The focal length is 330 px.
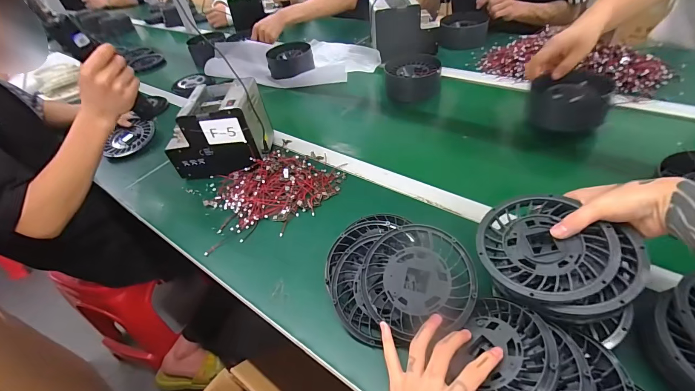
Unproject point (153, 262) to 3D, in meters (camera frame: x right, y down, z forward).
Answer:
(-0.672, 0.233, 1.162)

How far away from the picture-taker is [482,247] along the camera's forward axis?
0.391 metres

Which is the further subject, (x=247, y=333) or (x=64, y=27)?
(x=247, y=333)

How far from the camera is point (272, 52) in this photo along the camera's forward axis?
111.0cm

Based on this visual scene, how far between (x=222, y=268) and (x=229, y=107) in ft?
0.951

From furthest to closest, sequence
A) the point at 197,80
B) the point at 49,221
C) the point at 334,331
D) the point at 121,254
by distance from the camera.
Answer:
the point at 197,80 → the point at 121,254 → the point at 49,221 → the point at 334,331

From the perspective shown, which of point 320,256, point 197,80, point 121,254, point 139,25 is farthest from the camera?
point 139,25

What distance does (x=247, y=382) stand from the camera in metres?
0.727

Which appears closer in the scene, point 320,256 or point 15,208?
point 320,256

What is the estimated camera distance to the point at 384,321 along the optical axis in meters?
0.390

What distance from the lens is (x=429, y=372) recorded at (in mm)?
331

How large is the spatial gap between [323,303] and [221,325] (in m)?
0.869

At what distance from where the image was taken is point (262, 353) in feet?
4.156

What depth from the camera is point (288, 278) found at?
500mm

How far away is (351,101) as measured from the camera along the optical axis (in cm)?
109.3

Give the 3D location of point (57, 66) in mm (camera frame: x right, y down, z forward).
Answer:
(-1247, -555, 1437)

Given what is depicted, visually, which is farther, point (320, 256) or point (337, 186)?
point (337, 186)

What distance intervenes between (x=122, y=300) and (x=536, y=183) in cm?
115.0

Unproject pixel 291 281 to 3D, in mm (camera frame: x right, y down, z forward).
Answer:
(-82, 127, 496)

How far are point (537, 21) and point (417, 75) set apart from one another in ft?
1.949

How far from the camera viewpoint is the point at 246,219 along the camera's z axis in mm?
590

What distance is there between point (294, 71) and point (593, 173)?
0.865 m

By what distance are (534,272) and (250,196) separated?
1.540 ft
